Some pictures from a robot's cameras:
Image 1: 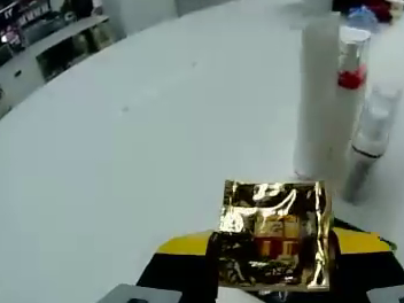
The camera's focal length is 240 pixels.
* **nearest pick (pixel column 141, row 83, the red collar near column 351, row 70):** the red collar near column 351, row 70
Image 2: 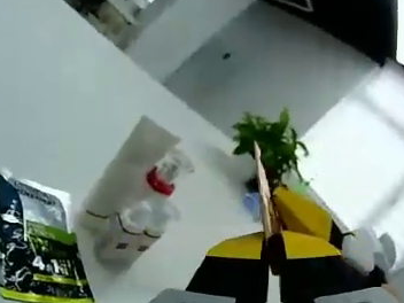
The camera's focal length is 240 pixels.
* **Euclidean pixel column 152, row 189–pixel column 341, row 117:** 2461 mm
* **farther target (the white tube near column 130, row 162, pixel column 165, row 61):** pixel column 165, row 61
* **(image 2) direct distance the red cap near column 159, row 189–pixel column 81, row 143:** 226 mm
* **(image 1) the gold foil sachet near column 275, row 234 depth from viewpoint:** 118 mm
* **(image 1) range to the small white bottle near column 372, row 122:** 155 mm
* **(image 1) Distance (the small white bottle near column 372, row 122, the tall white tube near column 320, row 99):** 47 mm
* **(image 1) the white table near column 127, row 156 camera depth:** 370 mm
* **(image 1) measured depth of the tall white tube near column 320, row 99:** 167 mm
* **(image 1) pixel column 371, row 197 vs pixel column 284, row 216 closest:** pixel column 284, row 216
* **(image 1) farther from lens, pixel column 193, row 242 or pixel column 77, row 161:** pixel column 77, row 161
